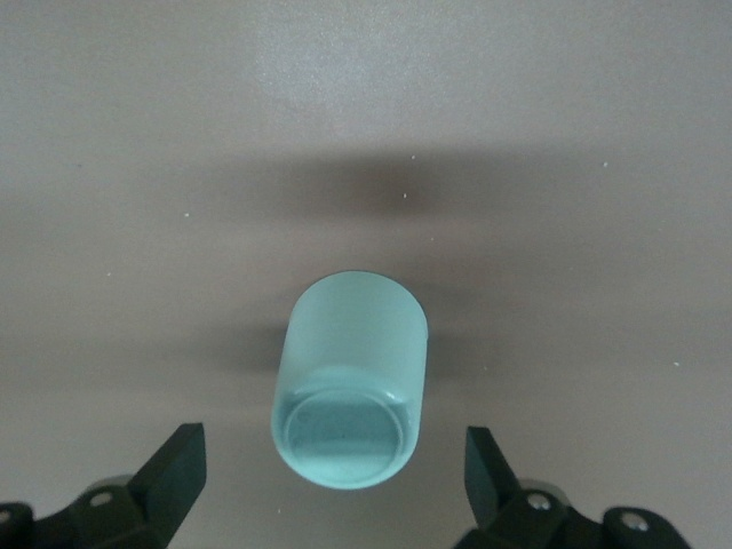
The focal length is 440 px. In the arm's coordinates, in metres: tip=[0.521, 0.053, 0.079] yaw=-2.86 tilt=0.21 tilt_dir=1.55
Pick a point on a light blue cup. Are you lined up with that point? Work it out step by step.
Light blue cup: pixel (347, 408)
Going straight down, the gripper lands at: (339, 437)
Error right in the image ~ 0.003 m
Error up in the image ~ 0.014 m
Image right, in the arm's axes = (cos(yaw), sin(yaw)) = (cos(-2.86), sin(-2.86)) = (-0.961, -0.278)
Image up, in the arm's axes = (-sin(yaw), cos(yaw)) = (0.278, -0.961)
Move = error right * image right + error up * image up = 0.003 * (-0.961, -0.278) + 0.014 * (0.278, -0.961) = (0.001, -0.014) m
New position = tip + move = (0.521, 0.053) + (0.001, -0.014) = (0.522, 0.039) m
Length of the move = sqrt(0.001**2 + (-0.014)**2) = 0.014 m
Lined up (within 0.02 m)? 0.014 < 0.02, so yes
